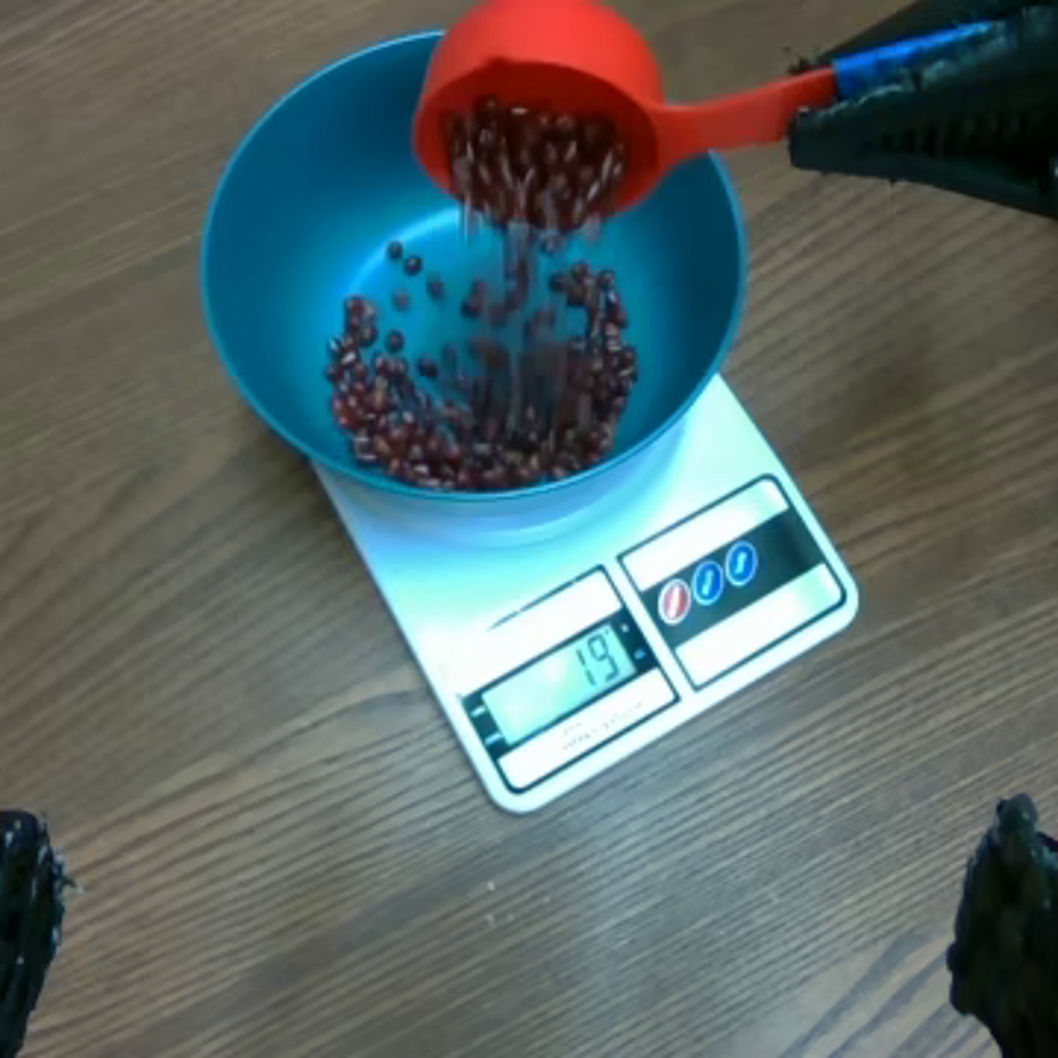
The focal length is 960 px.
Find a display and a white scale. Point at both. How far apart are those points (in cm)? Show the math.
Display: at (589, 665), depth: about 33.6 cm
White scale: at (601, 601), depth: about 34.1 cm
Gap in the image plane: about 2.3 cm
Depth gap = 34.1 - 33.6 = 0.5 cm
Straight-line distance = sqrt(gap in the image plane^2 + depth gap^2) = sqrt(2.3^2 + 0.5^2) = 2.4 cm
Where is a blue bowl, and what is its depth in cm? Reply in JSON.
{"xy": [327, 192], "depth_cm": 33.5}
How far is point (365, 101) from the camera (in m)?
0.324
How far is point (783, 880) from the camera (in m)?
0.331
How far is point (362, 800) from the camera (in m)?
0.338
